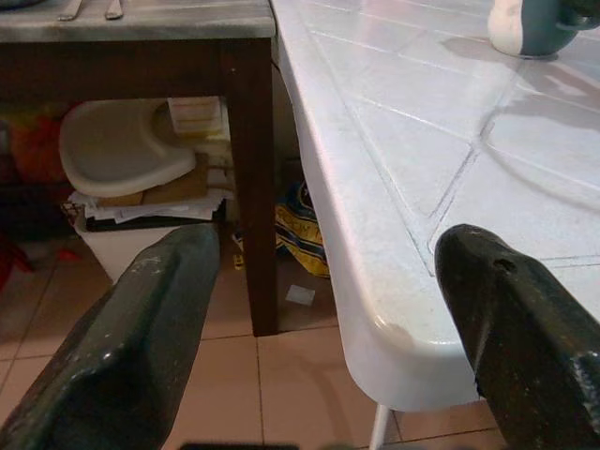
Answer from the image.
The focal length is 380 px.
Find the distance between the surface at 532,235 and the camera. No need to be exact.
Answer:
17 cm
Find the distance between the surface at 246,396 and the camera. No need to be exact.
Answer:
80 cm
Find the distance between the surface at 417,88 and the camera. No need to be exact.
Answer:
28 cm
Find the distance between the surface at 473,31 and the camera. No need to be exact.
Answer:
39 cm
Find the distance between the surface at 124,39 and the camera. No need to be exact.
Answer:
42 cm
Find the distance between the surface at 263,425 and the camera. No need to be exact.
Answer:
77 cm
